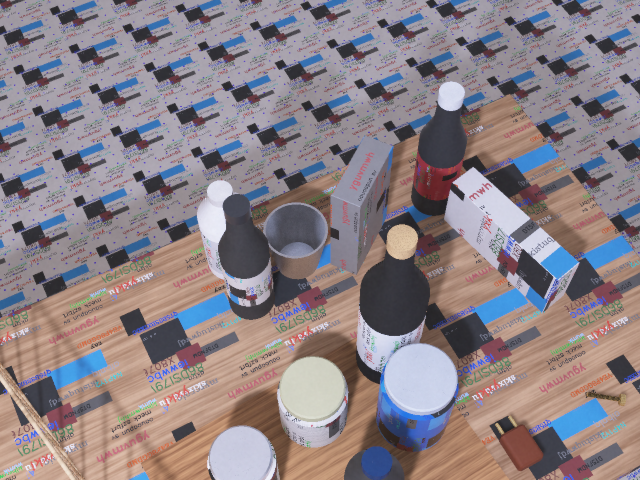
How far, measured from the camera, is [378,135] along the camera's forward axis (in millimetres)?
2379

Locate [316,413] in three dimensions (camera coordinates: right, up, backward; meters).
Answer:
(-0.004, -0.192, -1.014)

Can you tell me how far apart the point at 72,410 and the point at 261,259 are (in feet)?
1.005

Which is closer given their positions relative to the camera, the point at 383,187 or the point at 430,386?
the point at 430,386

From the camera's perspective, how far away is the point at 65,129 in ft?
7.865

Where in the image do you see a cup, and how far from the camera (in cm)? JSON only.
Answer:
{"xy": [296, 238], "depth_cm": 123.2}

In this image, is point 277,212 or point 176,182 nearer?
point 277,212

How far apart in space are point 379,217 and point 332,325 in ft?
0.510

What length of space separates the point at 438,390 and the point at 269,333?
0.273 meters

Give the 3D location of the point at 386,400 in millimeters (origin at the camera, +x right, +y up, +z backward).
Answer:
(73, -175, -1002)

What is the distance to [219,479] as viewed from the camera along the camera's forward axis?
0.951 metres

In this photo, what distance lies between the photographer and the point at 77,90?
8.075 ft

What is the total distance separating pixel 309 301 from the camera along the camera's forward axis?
1.198m

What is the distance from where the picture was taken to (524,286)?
3.882 feet

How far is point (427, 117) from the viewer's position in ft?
7.894

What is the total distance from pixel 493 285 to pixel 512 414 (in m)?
0.176

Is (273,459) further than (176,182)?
No

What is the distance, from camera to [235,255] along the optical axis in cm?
105.3
